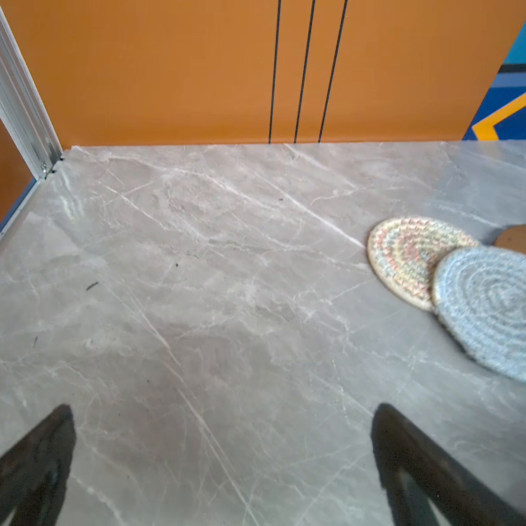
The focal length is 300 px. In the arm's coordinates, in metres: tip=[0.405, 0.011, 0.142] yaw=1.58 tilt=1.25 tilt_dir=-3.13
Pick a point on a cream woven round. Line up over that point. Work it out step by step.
Cream woven round: at (408, 242)
Spot straight below the gripper: (227, 495)
Gap right in the image: about 0.175 m
Gap up in the image: about 0.174 m
Image right, in the arm's axes = (cos(yaw), sin(yaw)) = (cos(1.58), sin(1.58)) = (-0.009, 1.000)
Image up, in the arm's axes = (-sin(yaw), cos(yaw)) = (-1.000, -0.009)
Move = gap right * image right + gap up * image up = 0.175 * (-0.009, 1.000) + 0.174 * (-1.000, -0.009) = (-0.176, 0.173) m
New position = tip + move = (0.405, 0.011) + (-0.176, 0.173) = (0.229, 0.184) m
Length of the move = sqrt((-0.176)^2 + 0.173^2) = 0.247 m
Already lined up (within 0.02 m)? 0.247 >= 0.02, so no
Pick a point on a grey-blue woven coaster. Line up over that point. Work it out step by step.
Grey-blue woven coaster: at (519, 317)
Spot straight below the gripper: (227, 495)
Gap right in the image: about 0.222 m
Gap up in the image: about 0.093 m
Image right, in the arm's axes = (cos(yaw), sin(yaw)) = (cos(1.58), sin(1.58)) = (-0.009, 1.000)
Image up, in the arm's axes = (-sin(yaw), cos(yaw)) = (-1.000, -0.009)
Move = gap right * image right + gap up * image up = 0.222 * (-0.009, 1.000) + 0.093 * (-1.000, -0.009) = (-0.095, 0.221) m
New position = tip + move = (0.405, 0.011) + (-0.095, 0.221) = (0.310, 0.232) m
Length of the move = sqrt((-0.095)^2 + 0.221^2) = 0.241 m
Already lined up (within 0.02 m)? 0.241 >= 0.02, so no
